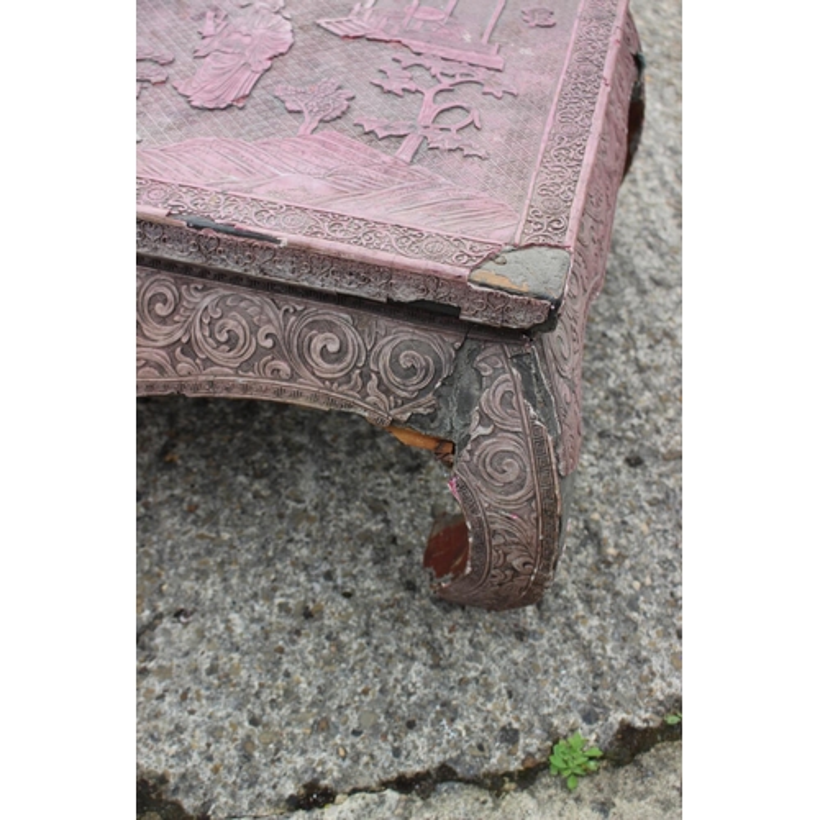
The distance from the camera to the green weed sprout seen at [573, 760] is 1.2 m.
